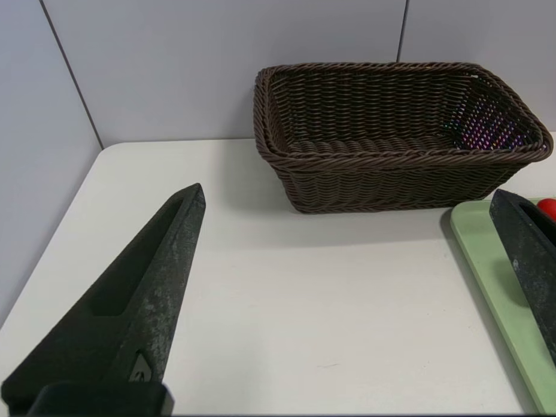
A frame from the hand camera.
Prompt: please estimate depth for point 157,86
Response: about 50.4 cm

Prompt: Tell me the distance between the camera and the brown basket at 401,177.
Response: about 37.6 cm

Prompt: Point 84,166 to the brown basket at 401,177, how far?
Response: about 39.6 cm

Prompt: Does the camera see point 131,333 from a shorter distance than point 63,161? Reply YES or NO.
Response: YES

